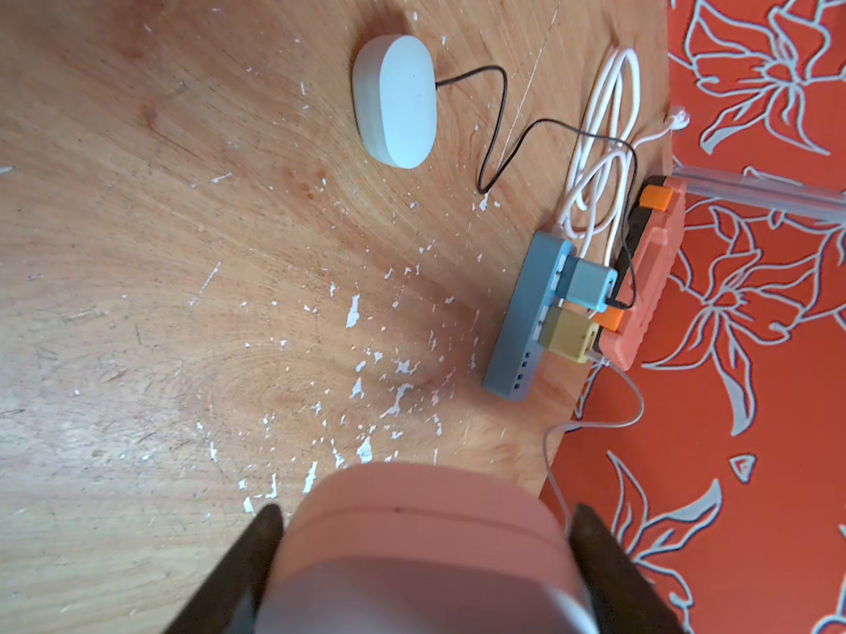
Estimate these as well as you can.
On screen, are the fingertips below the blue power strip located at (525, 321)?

yes

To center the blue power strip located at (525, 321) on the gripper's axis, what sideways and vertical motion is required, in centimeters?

right by 9.8 cm / down by 13.6 cm

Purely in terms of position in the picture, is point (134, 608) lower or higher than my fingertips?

lower

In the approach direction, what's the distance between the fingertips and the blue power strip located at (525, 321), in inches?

11.7 in

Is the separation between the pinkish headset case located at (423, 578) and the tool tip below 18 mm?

no

